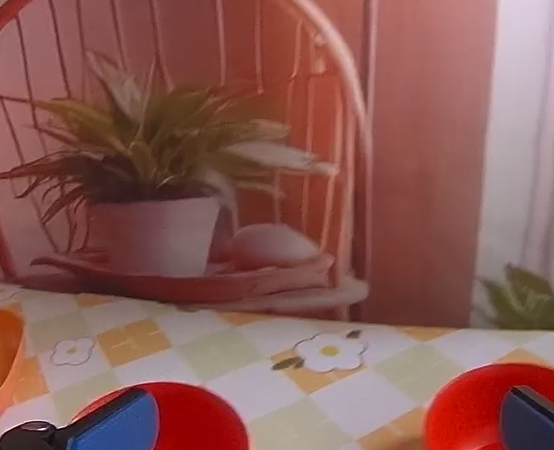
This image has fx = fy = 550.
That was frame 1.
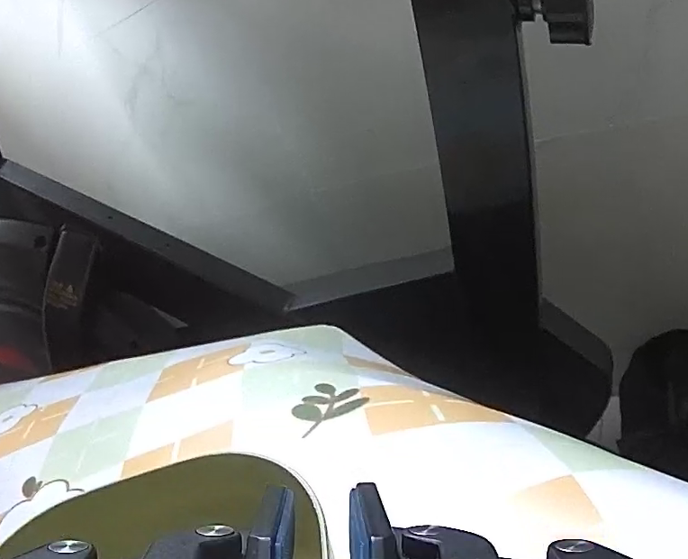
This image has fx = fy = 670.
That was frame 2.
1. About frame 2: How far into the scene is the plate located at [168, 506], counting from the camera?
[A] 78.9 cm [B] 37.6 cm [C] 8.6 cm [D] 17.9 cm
[D] 17.9 cm
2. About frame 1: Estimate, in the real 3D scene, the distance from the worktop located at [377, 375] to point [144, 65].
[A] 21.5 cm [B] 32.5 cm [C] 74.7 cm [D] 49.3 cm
[B] 32.5 cm
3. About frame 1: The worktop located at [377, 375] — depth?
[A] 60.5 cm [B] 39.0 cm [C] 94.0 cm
[B] 39.0 cm
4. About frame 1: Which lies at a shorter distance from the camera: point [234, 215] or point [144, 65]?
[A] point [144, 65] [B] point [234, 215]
[A] point [144, 65]
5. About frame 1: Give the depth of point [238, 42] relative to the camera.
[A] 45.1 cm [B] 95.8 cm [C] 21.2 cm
[A] 45.1 cm
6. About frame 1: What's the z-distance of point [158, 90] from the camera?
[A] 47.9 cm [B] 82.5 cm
[A] 47.9 cm
